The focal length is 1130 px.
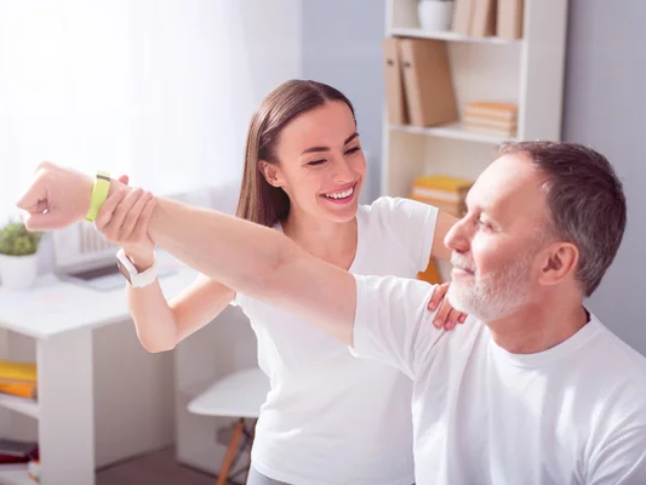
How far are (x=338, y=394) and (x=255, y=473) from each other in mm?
237

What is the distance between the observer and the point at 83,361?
11.1 feet

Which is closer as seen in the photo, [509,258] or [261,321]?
[509,258]

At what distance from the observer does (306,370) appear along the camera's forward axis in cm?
204

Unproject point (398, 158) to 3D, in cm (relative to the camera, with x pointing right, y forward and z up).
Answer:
(29, 432, 32)

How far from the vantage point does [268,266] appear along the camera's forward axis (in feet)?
5.17

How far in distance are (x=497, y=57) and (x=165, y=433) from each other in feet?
6.18

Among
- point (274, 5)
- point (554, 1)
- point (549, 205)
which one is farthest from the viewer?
point (274, 5)

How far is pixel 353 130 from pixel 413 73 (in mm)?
1996

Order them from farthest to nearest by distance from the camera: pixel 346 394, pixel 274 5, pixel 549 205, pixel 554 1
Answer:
pixel 274 5
pixel 554 1
pixel 346 394
pixel 549 205

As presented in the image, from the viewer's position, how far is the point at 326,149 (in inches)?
82.6

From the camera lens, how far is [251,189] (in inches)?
84.9

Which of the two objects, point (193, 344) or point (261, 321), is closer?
point (261, 321)

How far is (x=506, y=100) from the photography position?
4.12m

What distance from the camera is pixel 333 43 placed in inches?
183

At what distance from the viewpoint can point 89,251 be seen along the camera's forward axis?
13.0ft

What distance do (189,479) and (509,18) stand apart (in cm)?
193

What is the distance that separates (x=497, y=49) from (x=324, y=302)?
2.70 m

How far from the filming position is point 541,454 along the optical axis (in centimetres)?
151

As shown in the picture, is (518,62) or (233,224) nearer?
(233,224)

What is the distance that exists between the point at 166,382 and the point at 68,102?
1152 mm

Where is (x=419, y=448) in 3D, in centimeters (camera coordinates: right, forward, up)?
(14, 166, -30)

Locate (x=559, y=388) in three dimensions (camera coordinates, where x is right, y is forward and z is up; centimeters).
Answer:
(32, 152, -20)
